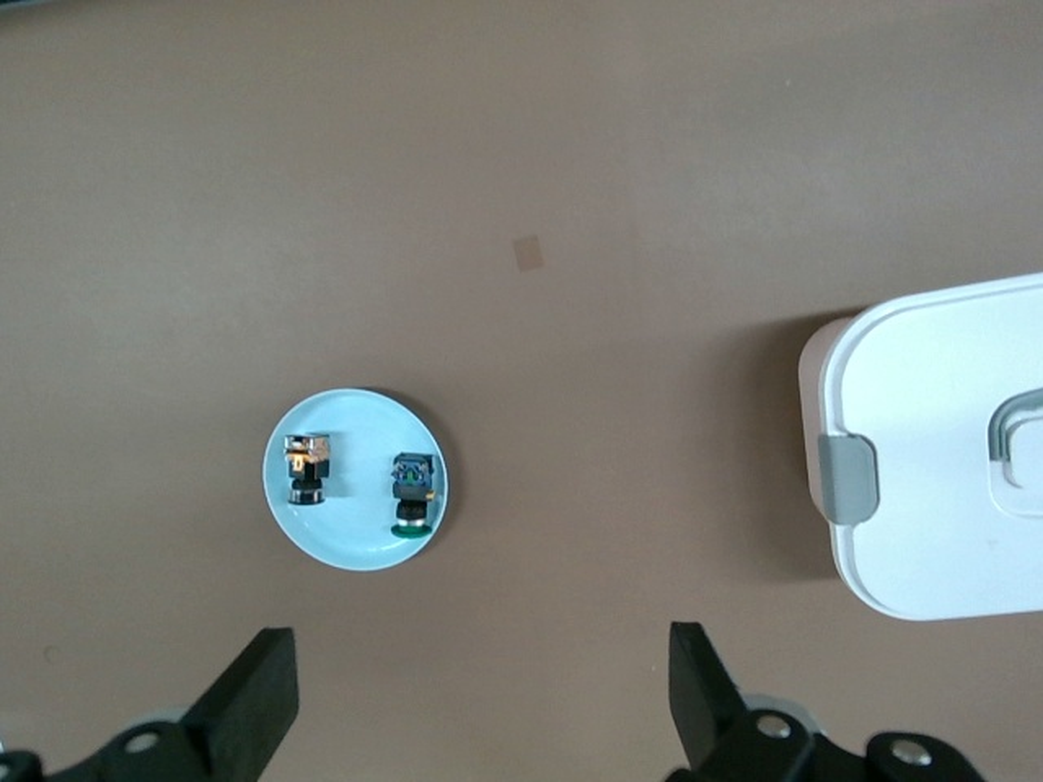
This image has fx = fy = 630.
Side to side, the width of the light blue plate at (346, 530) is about 0.186 m.
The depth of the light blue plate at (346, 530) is 0.642 m.
